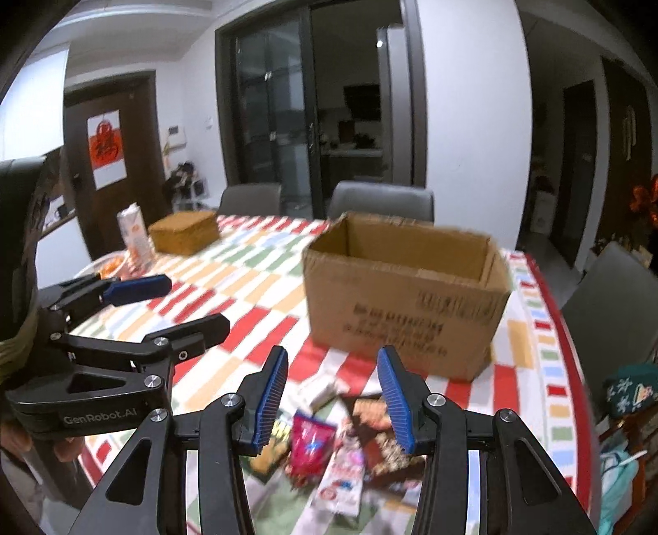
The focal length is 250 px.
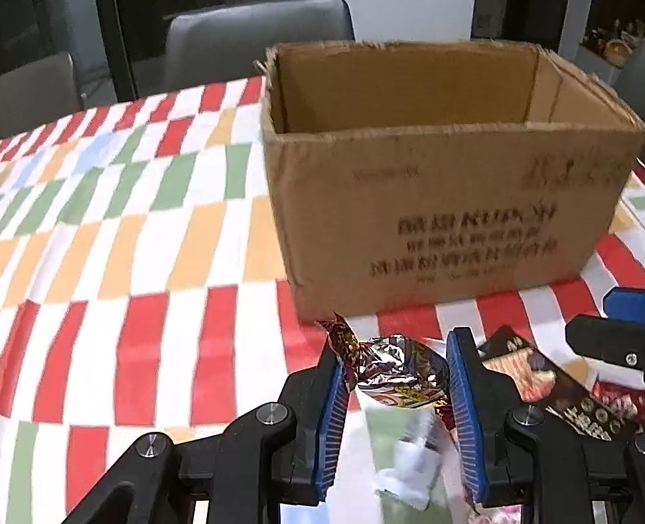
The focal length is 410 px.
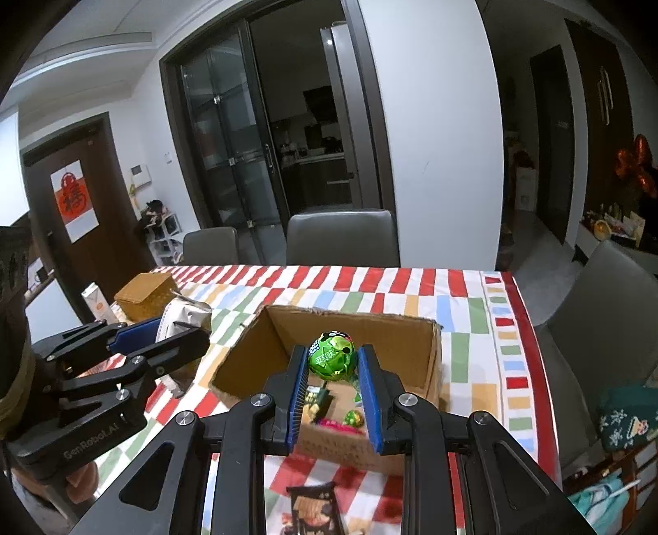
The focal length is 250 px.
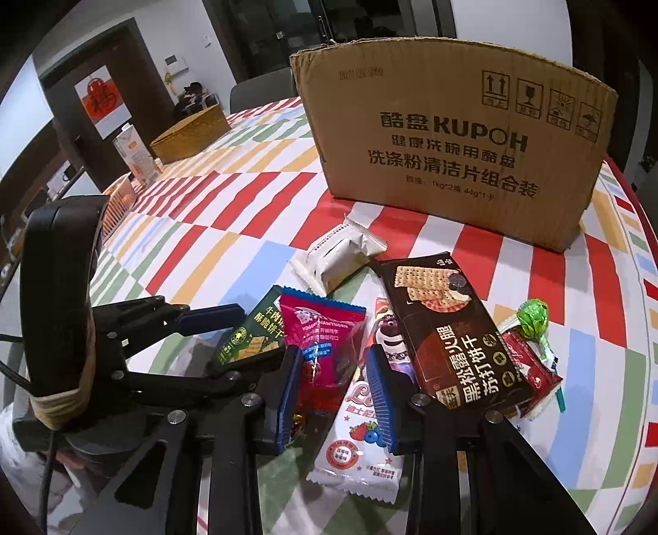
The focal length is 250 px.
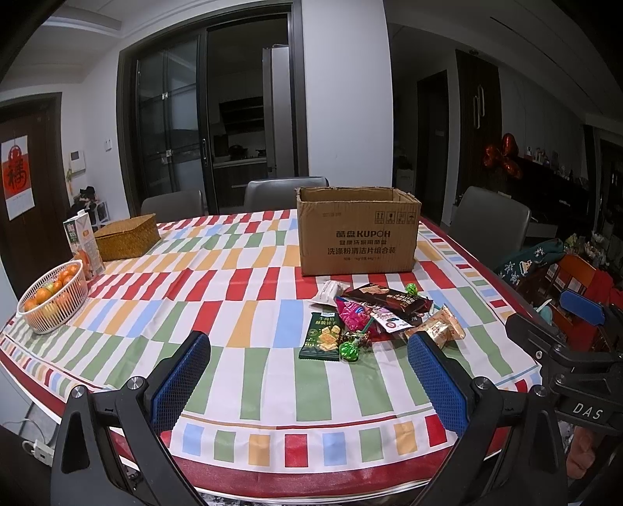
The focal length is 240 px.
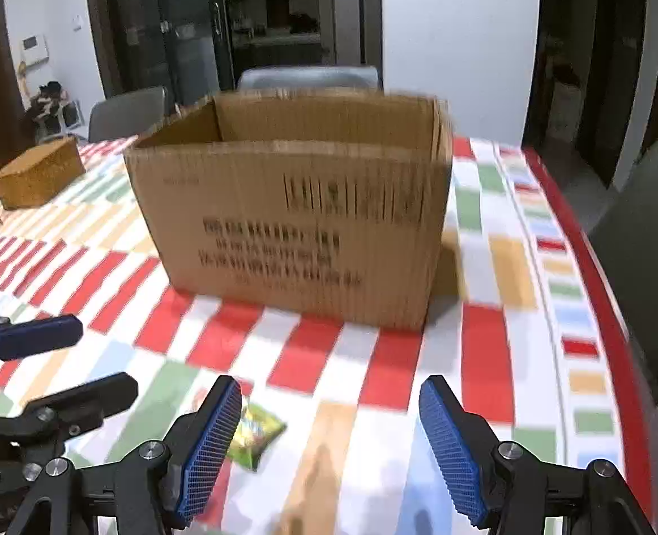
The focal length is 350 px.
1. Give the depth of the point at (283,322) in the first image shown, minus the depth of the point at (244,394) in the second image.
15.7 cm
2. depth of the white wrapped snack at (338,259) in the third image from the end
approximately 17.7 cm
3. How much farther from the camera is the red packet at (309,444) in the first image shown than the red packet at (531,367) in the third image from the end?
10.3 cm
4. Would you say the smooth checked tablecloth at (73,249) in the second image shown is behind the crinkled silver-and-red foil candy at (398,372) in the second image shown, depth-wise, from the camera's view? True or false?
true
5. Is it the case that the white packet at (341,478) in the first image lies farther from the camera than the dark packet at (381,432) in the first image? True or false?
false
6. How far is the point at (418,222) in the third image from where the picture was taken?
approximately 132.6 cm
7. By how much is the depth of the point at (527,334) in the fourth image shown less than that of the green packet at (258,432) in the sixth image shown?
8.6 cm
